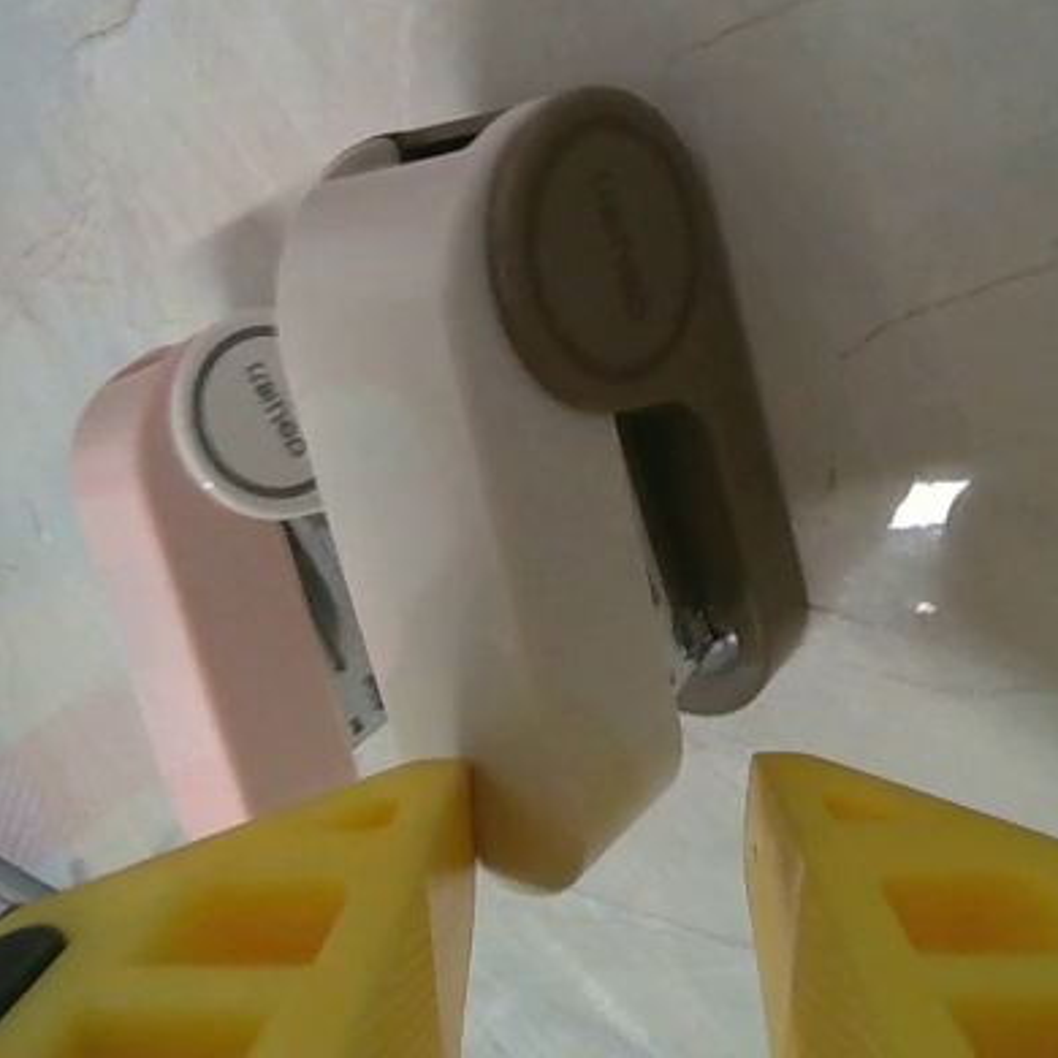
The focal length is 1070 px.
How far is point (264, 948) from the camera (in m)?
0.072
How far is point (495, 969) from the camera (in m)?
0.197
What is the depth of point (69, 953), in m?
0.060
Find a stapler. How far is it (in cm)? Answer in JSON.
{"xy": [516, 359], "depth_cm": 7.9}
